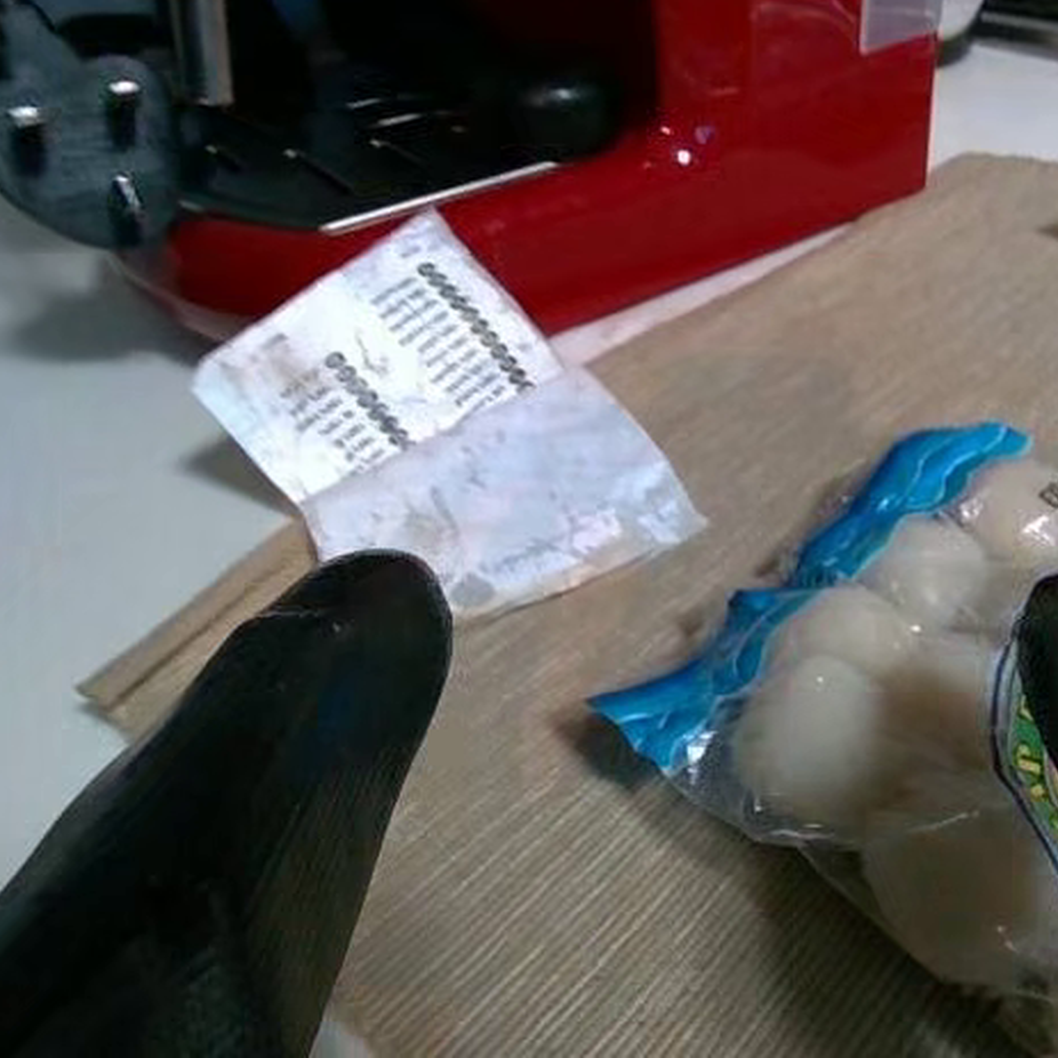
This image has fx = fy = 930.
### What would you say the width of the paper slip near (405, 339) is in millimetres? Format: JSON
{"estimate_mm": 42}

### The paper slip near (405, 339): how long in millimetres? Format: JSON
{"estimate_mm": 72}

